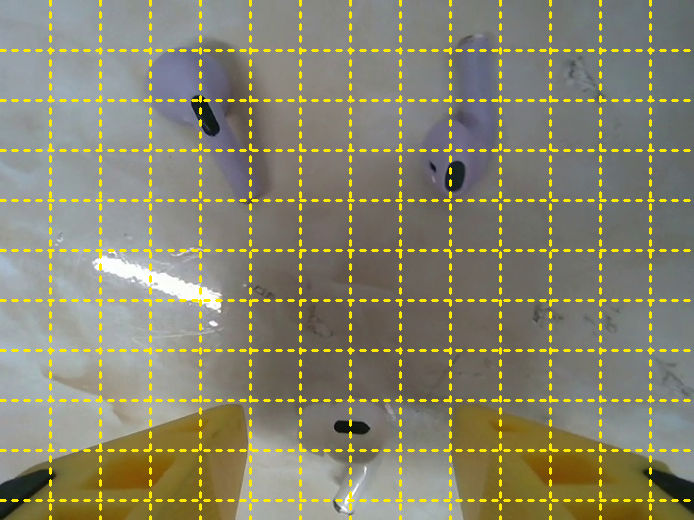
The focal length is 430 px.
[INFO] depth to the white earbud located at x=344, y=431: 0.10 meters
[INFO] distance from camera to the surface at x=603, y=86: 0.09 meters
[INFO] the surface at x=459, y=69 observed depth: 0.09 meters
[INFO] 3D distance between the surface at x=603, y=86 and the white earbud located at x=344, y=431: 0.09 meters
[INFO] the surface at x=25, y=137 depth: 0.10 meters
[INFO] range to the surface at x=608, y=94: 0.09 meters
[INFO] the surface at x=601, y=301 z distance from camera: 0.10 meters
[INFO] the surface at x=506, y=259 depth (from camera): 0.10 meters
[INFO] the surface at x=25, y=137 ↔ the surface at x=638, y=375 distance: 0.16 meters
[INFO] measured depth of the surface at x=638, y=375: 0.11 meters
